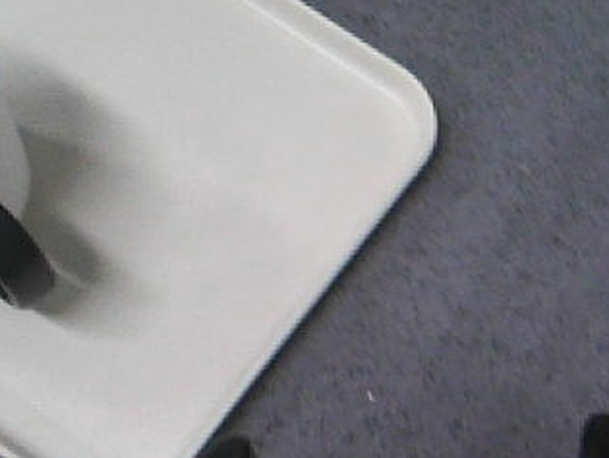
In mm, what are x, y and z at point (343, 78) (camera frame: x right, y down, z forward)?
(17, -67, 422)

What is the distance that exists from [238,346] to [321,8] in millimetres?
164

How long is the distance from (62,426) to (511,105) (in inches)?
9.09

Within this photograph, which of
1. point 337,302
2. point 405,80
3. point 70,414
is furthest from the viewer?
point 405,80

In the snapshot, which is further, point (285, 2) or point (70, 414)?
point (285, 2)

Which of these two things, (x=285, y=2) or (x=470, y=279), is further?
(x=285, y=2)

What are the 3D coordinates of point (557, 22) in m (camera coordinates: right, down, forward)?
(0.121, -0.099, 0.446)

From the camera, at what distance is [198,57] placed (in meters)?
0.423

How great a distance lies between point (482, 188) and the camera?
0.407 metres

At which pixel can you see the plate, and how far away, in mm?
(244, 126), 410 mm

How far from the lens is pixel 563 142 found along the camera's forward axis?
1.375ft

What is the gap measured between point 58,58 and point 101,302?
0.111m

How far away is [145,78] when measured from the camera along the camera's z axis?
41.7 centimetres

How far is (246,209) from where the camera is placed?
39.5 cm

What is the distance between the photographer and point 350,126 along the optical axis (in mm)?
412

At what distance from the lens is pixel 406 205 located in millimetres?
401

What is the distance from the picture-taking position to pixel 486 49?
43.6 centimetres

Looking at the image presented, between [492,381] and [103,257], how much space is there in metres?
0.160
